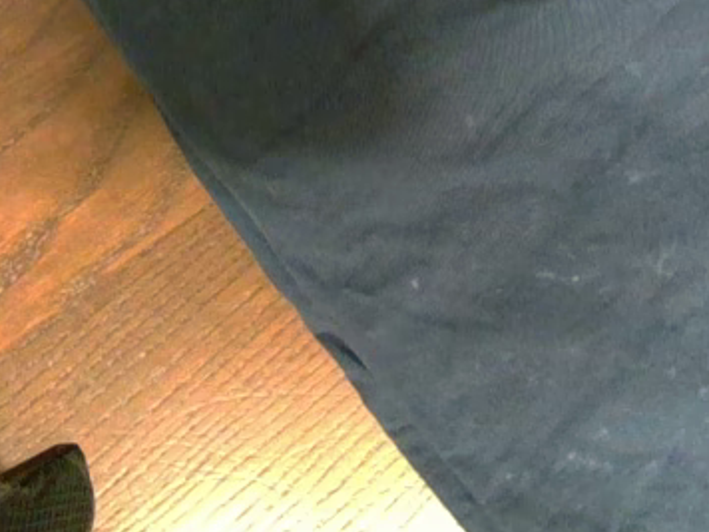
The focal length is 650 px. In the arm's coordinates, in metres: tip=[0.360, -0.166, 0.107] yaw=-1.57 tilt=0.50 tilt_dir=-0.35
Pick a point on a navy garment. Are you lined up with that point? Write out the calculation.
Navy garment: at (614, 144)
Spot straight below the gripper: (336, 382)
Error right in the picture ≈ 0.088 m
Error up in the picture ≈ 0.077 m
Picture right, in the arm's axes = (cos(yaw), sin(yaw)) = (cos(-1.57), sin(-1.57)) = (0.001, -1.000)
Picture up, in the arm's axes = (-sin(yaw), cos(yaw)) = (1.000, 0.001)
Move = error right * picture right + error up * picture up = 0.088 * (0.001, -1.000) + 0.077 * (1.000, 0.001) = (0.077, -0.088) m
Target = tip + move = (0.360, -0.166) + (0.077, -0.088) = (0.437, -0.254) m
Distance to move = sqrt(0.077^2 + (-0.088)^2) = 0.117 m
Lined up (within 0.02 m)? 0.117 >= 0.02, so no
